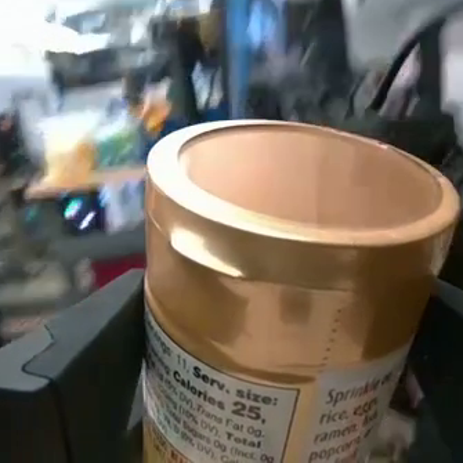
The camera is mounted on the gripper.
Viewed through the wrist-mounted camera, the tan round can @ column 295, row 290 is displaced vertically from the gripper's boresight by 2.3 cm up.
